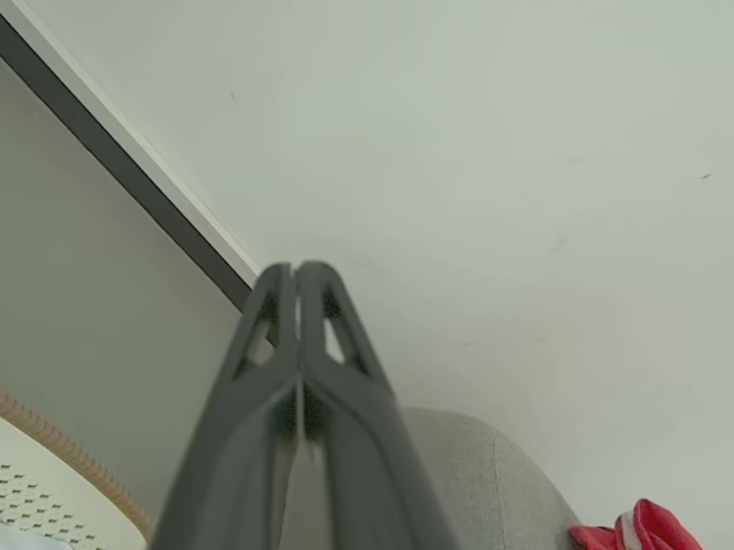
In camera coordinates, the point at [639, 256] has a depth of 0.808 meters.
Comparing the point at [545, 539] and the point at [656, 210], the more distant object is the point at [656, 210].
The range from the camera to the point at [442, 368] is 0.976 meters.
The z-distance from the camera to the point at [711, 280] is 0.832 meters.
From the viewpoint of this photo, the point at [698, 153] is 0.706 meters away.
